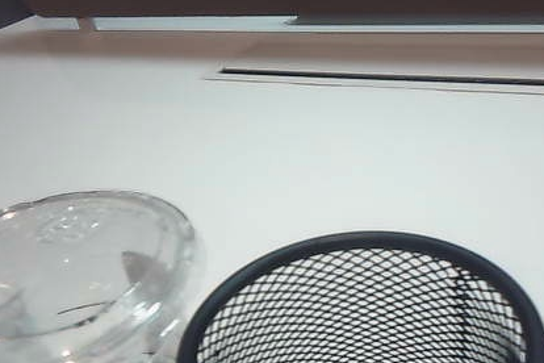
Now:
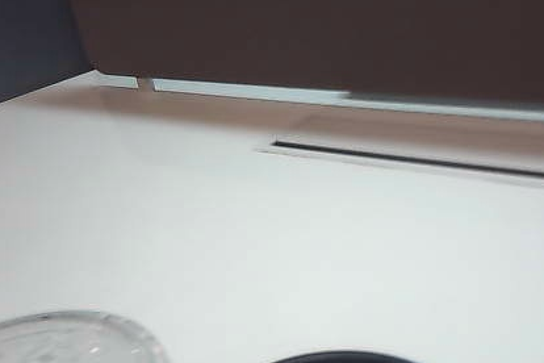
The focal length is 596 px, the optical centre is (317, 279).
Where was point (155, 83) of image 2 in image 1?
[96, 23]
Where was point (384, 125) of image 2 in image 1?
[332, 47]
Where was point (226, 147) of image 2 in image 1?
[175, 79]
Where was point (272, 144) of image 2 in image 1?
[221, 71]
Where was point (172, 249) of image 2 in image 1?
[128, 175]
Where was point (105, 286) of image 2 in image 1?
hidden
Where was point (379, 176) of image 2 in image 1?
[329, 94]
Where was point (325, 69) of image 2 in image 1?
out of view
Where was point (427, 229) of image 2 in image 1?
[379, 137]
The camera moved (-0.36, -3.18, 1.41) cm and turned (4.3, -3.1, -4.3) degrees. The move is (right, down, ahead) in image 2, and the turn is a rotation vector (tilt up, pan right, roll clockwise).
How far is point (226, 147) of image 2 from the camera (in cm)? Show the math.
In image 1: (175, 79)
Lens distortion: small
Without the rotation = (175, 79) rotated by (-4.3, 3.1, 4.3) degrees = (225, 121)
Shift in y = 121 - 147 = -26 px
Pixels from centre = 121 - 279 = -158 px
Depth = (focal length * move down - pixels from centre * move ahead) / shift = (596 * (-3.18) - (-158) * 1.41) / (-26) = (-1895.28 - (-222.78)) / (-26) = -1672.5 / (-26) = 64.3 cm
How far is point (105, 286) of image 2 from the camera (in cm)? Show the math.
In image 1: hidden, so can't triangulate
Depth ≈ 42.7 cm
